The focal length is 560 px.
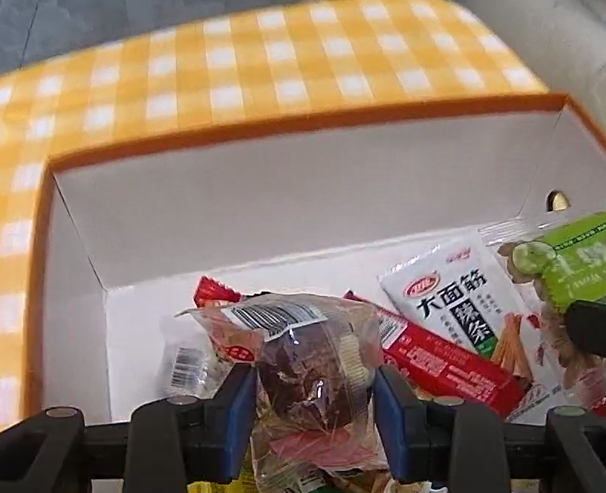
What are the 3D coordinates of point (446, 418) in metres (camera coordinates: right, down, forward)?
(0.028, 0.034, 0.104)

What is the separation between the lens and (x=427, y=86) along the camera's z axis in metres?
0.47

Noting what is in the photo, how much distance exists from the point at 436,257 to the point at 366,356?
0.21 m

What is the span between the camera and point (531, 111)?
29.4 centimetres

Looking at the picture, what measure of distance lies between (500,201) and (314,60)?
233 millimetres

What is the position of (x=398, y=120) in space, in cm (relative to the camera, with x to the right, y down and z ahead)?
(4.9, -6.6, 28.1)

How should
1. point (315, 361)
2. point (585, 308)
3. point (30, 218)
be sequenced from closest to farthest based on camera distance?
point (315, 361) → point (585, 308) → point (30, 218)

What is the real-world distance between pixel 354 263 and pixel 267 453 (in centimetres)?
21.8

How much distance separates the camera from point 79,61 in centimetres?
49.9

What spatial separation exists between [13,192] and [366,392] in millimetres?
359

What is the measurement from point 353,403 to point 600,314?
0.09m

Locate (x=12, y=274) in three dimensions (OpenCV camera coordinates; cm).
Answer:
(-19.9, 1.9, 34.4)

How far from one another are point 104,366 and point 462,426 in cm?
25.0

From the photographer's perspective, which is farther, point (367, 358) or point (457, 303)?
point (457, 303)

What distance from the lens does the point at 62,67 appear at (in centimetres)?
49.4

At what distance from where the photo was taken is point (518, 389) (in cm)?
25.0

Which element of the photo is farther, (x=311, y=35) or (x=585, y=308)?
(x=311, y=35)

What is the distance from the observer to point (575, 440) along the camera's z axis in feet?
0.27

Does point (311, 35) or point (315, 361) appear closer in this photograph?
point (315, 361)

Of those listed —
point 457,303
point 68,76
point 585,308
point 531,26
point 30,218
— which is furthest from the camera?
point 531,26

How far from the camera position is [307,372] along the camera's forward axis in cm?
13.5

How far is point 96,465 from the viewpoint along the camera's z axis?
0.09m

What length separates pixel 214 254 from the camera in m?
0.33
